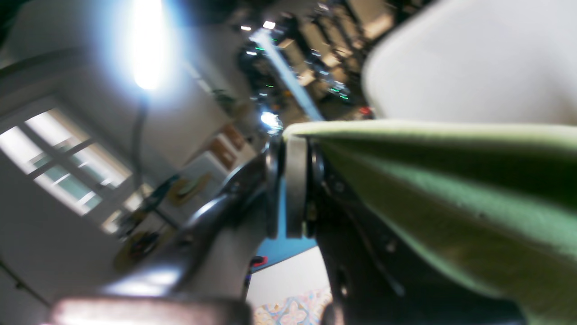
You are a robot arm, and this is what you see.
Q1. Depth to the spot at (x=102, y=119), please.
A1. Somewhere near 297.5 centimeters.

Q2. How much distance separates the camera from the spot at (x=114, y=111)?
A2. Its depth is about 303.9 centimeters.

Q3. Find out if the spot at (x=457, y=51) is farther than 20 centimeters from the camera
Reply YES or NO.
A3. YES

Q4. depth of the spot at (x=453, y=48)
A4. The spot at (x=453, y=48) sits about 36.1 centimeters away.

